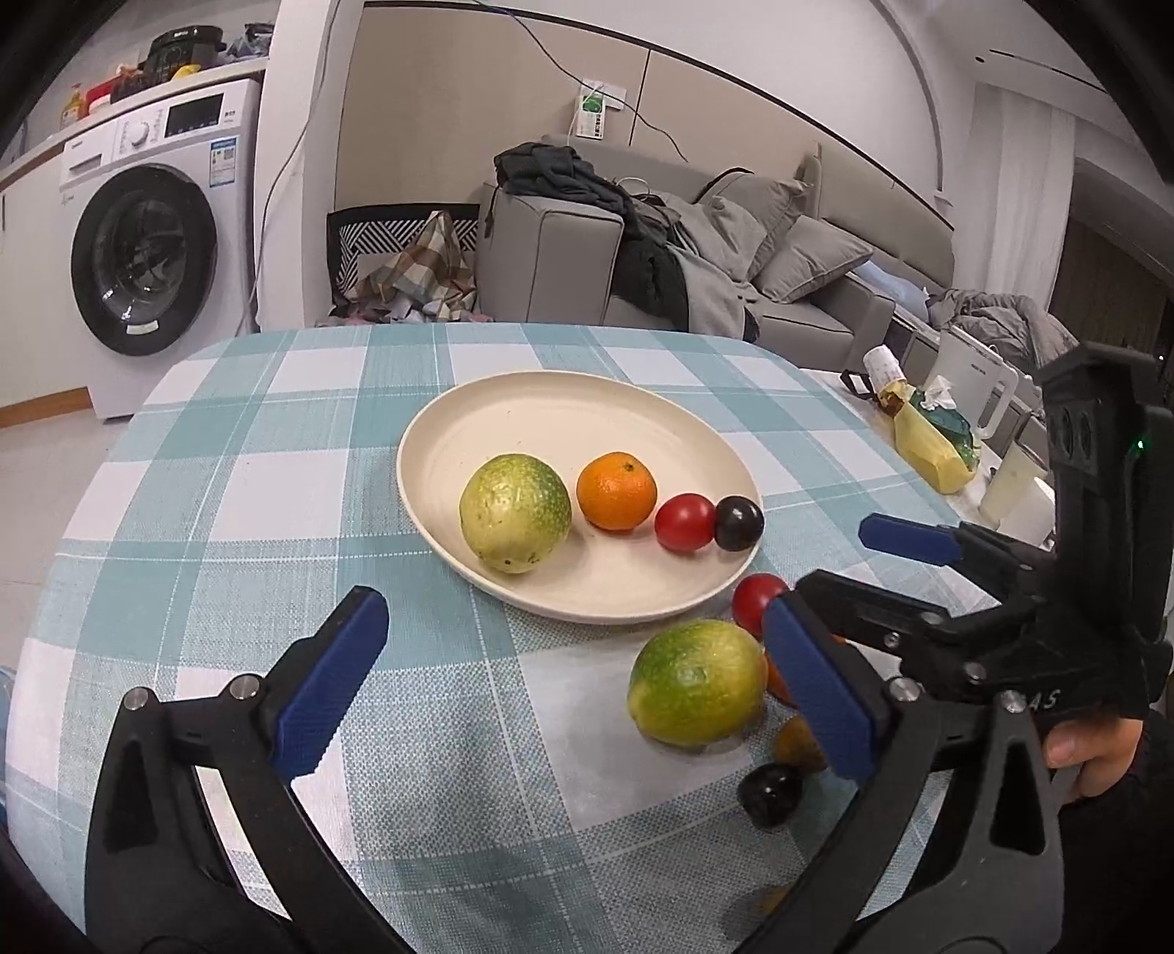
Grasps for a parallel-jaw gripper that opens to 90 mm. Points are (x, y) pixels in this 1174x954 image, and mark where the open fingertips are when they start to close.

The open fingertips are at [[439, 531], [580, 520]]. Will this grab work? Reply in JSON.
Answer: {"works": true}

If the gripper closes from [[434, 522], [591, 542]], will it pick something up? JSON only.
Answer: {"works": true}

